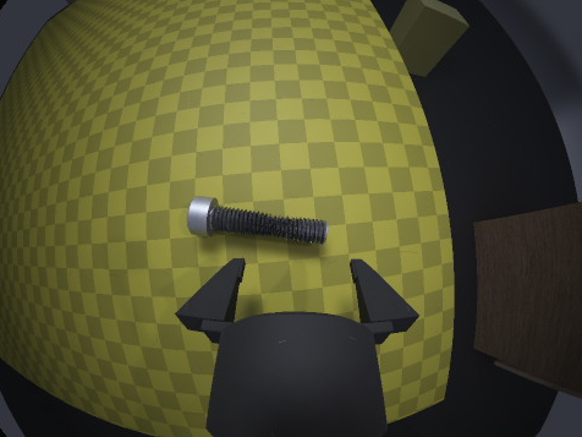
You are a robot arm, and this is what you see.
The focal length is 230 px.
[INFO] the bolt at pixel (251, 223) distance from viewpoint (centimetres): 16.5
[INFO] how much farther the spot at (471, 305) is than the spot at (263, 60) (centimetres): 84.2
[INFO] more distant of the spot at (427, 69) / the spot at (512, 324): spot at (427, 69)
